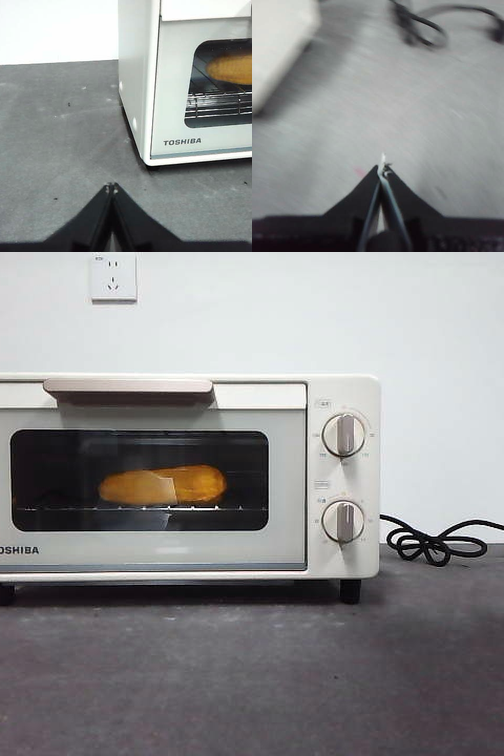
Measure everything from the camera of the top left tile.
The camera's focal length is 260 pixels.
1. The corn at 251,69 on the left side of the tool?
nope
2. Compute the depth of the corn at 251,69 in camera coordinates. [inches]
roughly 9.4 in
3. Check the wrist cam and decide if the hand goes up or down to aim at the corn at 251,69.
up
